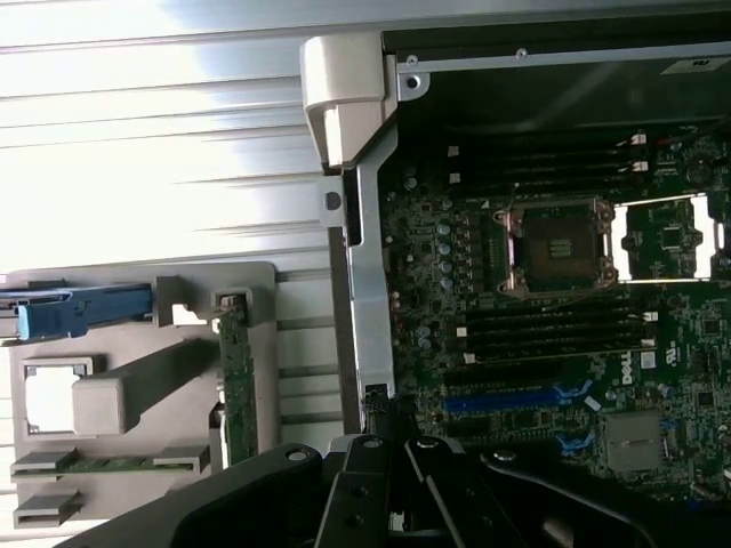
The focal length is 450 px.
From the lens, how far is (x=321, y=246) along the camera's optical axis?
0.370 metres

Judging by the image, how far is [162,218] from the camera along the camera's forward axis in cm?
36.9

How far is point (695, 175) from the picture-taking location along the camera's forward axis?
35.0cm

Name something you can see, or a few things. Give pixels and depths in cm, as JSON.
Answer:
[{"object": "motherboard", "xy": [537, 341], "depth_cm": 35.3}, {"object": "holder", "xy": [137, 393], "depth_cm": 24.4}, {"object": "gpu", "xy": [237, 383], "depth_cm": 31.0}, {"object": "memory stick", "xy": [107, 464], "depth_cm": 35.1}]

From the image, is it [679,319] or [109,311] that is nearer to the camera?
[109,311]

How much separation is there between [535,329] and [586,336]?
0.041m

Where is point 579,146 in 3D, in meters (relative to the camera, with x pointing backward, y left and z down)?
(-0.350, -0.169, -0.104)

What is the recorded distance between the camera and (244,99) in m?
0.365

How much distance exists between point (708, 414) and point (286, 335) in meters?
0.351

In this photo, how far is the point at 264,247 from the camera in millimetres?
370

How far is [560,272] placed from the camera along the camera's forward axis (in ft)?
1.159

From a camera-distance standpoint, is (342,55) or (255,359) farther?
(255,359)

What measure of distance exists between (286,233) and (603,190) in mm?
256

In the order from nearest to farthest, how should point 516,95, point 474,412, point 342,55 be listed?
1. point 342,55
2. point 516,95
3. point 474,412

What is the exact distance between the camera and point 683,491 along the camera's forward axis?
364mm

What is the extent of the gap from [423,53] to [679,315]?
30.7 centimetres

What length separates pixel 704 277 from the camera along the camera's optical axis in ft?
1.016

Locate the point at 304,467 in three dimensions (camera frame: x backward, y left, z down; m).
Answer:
(-0.097, 0.013, 0.041)
